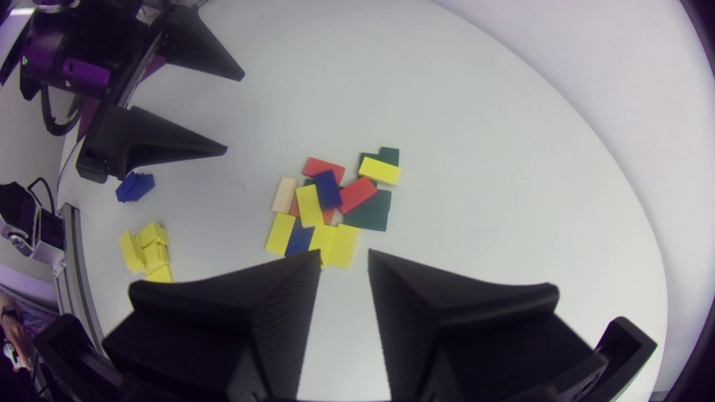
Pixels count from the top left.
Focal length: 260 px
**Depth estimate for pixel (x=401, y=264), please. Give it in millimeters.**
Around 99 mm.

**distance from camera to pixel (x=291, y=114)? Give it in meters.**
Around 0.315 m.

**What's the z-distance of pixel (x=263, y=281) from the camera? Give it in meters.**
Around 0.069 m.

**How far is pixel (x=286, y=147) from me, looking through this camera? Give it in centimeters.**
Around 29.4 cm.

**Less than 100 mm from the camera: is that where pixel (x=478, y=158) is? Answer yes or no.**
No.

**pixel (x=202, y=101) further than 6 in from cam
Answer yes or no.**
Yes.

